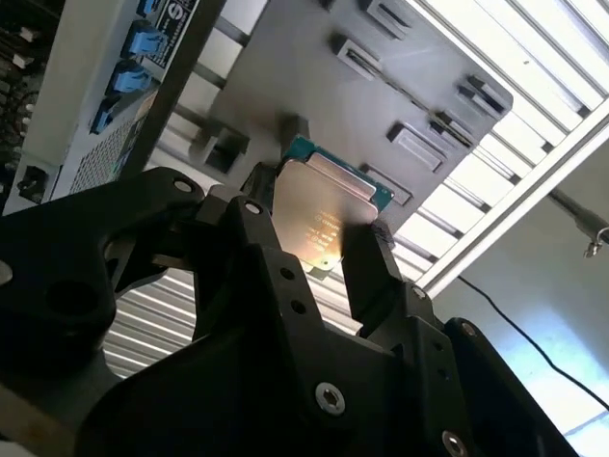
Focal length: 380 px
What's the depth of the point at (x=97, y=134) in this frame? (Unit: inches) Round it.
Looks like 7 inches.
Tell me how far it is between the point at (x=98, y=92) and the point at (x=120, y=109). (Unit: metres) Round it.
Around 0.06 metres, point to point.
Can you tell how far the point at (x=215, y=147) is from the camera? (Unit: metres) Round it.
About 0.32 metres.
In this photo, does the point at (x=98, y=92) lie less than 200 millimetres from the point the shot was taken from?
Yep
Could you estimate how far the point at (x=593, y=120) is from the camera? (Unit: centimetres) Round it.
About 35 centimetres.
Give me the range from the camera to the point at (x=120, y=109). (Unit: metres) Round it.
Somewhere near 0.22 metres.
